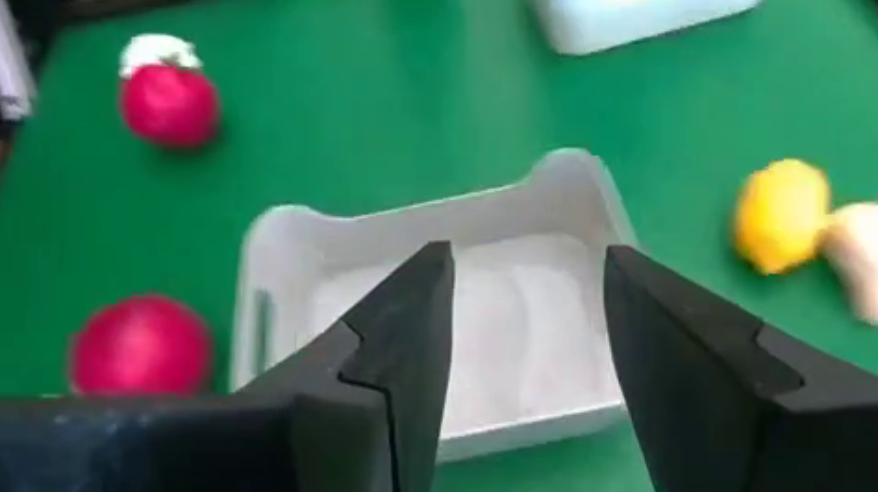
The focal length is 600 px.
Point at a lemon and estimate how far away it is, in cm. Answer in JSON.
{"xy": [782, 208], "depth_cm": 33.6}
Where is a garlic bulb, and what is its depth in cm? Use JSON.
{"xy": [877, 233], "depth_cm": 32.1}
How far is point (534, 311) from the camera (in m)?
0.362
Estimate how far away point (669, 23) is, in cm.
47.1
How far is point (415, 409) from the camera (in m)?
0.074
